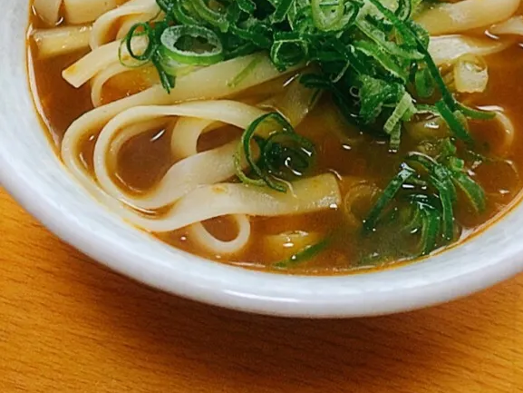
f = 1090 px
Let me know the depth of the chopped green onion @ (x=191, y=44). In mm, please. 270
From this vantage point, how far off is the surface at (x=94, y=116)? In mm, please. 264
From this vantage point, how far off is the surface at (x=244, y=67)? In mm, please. 268
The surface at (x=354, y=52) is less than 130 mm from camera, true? nope
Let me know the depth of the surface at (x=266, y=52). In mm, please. 268
